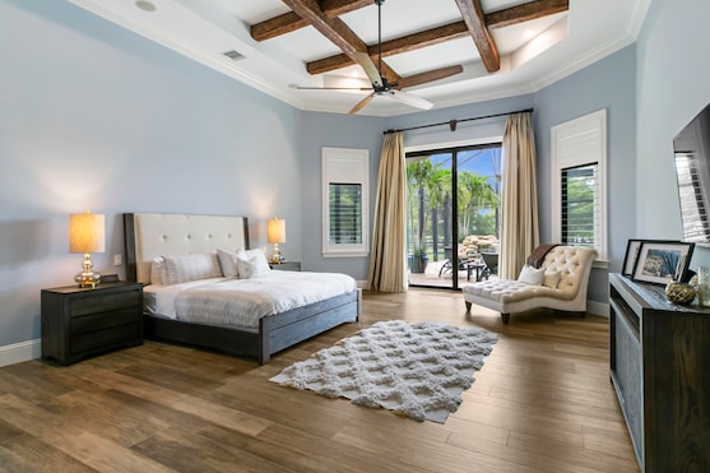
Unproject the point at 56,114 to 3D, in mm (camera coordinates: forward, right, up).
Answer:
(3379, -2677, 1101)

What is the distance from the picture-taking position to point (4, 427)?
7.05 feet

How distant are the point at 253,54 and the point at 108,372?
3.84m

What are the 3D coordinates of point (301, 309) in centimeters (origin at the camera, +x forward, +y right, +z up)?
(358, -50, -68)

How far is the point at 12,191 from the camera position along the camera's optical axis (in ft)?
10.2

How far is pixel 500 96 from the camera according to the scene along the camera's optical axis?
588 cm

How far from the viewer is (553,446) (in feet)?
6.44

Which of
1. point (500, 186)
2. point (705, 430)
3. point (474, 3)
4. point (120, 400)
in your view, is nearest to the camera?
point (705, 430)

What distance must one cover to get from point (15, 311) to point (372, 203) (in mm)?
5042

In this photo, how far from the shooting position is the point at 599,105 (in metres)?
4.61

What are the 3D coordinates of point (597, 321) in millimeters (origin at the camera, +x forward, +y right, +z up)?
(4513, 2890, -1015)

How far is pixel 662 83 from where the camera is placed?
3.08 metres

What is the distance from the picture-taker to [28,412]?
2328mm

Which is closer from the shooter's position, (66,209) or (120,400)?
(120,400)

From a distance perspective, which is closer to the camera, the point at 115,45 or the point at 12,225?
the point at 12,225

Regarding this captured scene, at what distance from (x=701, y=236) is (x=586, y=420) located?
121cm

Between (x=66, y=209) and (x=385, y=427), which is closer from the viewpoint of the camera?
(x=385, y=427)

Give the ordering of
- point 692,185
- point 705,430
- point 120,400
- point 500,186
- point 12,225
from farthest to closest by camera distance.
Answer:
1. point 500,186
2. point 12,225
3. point 120,400
4. point 692,185
5. point 705,430

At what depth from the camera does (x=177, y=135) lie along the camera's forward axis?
4497 millimetres

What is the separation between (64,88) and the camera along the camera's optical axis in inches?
135

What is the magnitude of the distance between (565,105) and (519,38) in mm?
1120

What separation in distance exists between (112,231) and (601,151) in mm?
5653

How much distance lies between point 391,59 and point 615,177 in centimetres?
327
